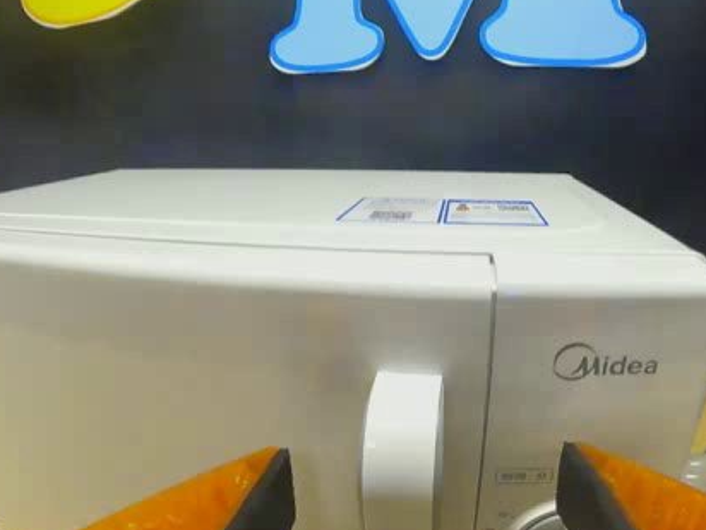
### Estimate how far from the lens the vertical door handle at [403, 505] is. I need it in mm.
141 mm

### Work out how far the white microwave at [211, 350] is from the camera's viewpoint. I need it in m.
0.162 m

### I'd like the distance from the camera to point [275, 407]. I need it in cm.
16.5 cm

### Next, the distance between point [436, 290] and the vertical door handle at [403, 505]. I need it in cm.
6.9 cm

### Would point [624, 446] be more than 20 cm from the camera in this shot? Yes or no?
no

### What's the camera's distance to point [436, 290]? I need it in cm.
14.5 cm

